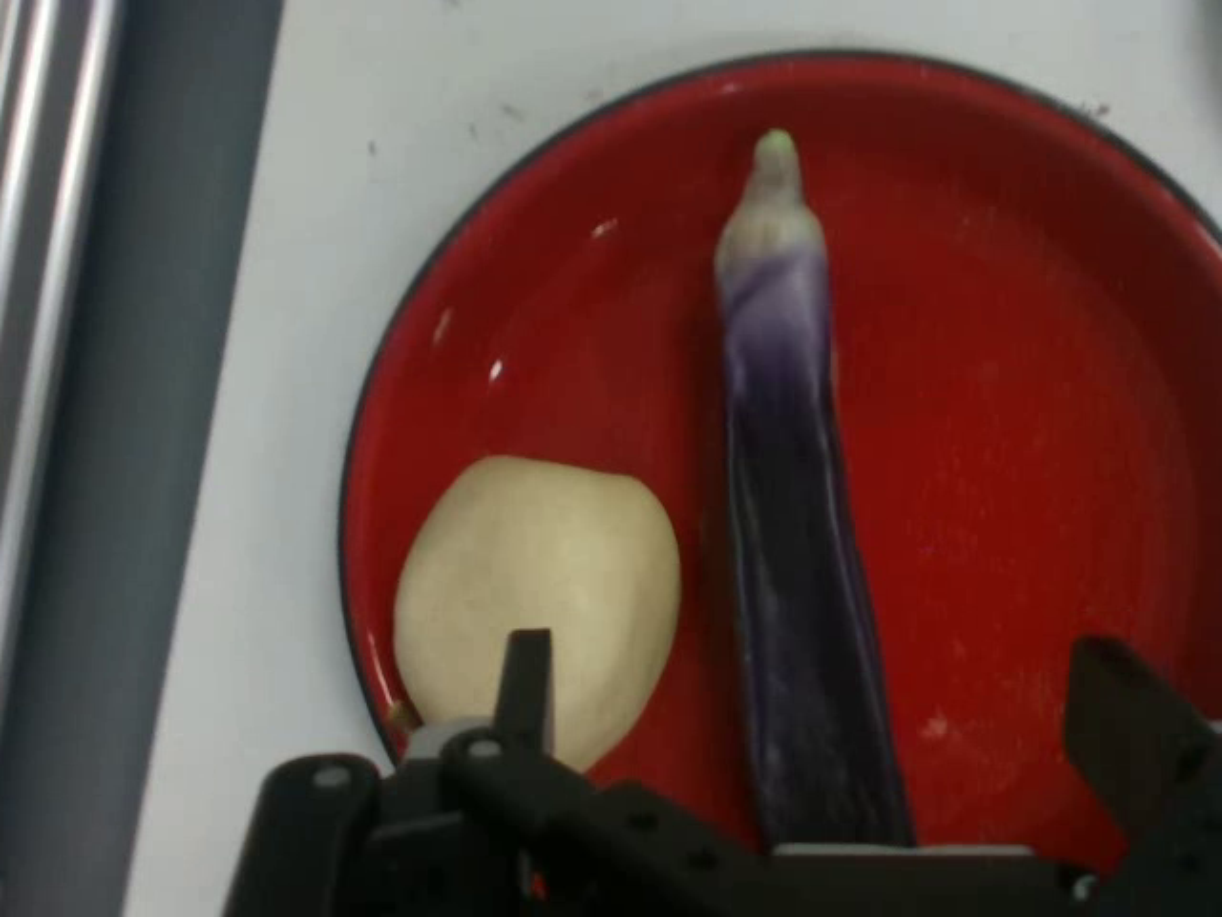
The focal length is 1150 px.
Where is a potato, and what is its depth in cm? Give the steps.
Location: (566, 549)
Edges: (407, 561), (670, 644)
Size in pixels = √((670 − 407)² + (644 − 561)²) = 276 px
Actual size ≈ 6.9 cm
Depth = focal length × actual size / size in pixels = 1150 × 6.9 / 276 = 28.8 cm
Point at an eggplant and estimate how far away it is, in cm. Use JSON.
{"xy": [821, 749], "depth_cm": 27.6}
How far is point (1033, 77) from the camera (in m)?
0.306
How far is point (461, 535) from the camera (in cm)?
28.0
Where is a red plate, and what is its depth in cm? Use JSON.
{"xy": [1028, 277], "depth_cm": 30.0}
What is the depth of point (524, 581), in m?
0.272
